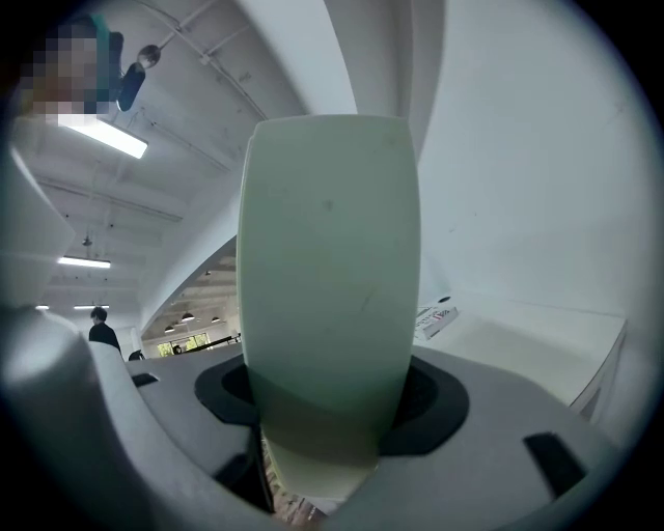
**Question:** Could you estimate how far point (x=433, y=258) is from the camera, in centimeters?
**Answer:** 87 cm

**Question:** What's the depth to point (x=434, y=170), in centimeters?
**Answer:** 46 cm

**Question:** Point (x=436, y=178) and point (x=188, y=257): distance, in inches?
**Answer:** 130 in

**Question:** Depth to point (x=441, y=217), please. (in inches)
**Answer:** 23 in

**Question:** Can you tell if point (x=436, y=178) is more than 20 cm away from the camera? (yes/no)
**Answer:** yes

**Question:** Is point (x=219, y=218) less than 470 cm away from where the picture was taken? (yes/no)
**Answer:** yes

